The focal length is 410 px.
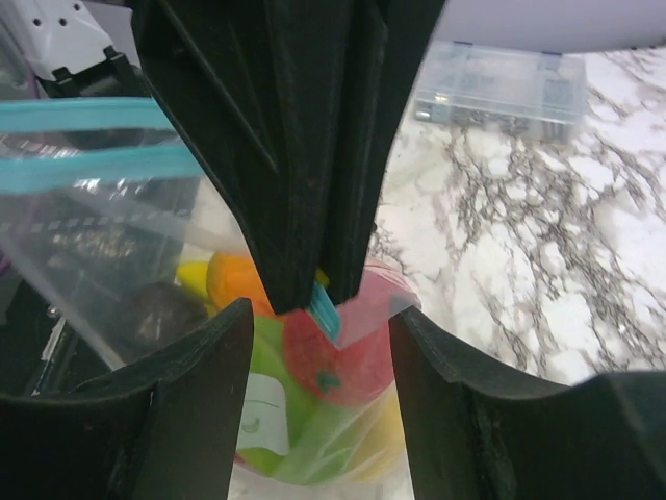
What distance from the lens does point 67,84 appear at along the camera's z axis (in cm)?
35.3

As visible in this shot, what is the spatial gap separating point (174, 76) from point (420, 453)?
0.368ft

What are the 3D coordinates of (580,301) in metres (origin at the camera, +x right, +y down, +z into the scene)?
(0.217, 0.044, 0.360)

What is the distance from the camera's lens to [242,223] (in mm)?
105

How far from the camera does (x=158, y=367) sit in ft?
0.277

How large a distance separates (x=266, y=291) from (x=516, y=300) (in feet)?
1.036

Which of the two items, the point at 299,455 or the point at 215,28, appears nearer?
the point at 215,28

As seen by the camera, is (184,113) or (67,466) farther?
(184,113)

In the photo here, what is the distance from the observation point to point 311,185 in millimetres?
87

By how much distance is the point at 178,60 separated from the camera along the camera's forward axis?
0.108 metres

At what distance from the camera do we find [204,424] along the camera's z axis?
92mm

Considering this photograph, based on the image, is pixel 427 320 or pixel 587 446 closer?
pixel 587 446

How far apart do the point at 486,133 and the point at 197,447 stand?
513 millimetres

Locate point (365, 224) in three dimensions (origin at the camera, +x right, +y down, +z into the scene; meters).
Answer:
(0.007, -0.007, 0.098)

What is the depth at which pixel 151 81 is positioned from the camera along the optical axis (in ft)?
0.345

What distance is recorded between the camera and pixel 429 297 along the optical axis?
37.0 cm

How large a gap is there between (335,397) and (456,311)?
0.676 feet
